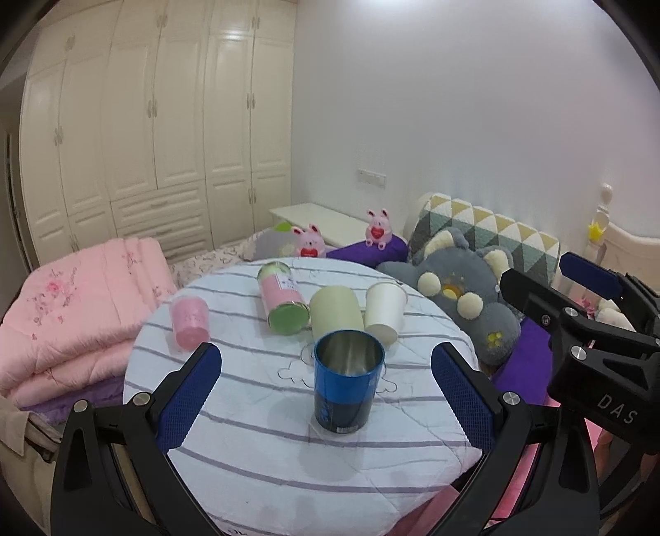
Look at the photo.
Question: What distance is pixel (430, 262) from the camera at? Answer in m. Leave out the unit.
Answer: 0.915

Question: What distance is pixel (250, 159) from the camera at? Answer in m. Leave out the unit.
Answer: 1.896

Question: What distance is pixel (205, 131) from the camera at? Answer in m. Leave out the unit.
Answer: 1.558

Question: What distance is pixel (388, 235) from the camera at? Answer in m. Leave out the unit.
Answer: 1.043

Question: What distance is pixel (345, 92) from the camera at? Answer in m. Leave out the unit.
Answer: 1.402

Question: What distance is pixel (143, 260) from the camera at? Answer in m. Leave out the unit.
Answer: 1.030

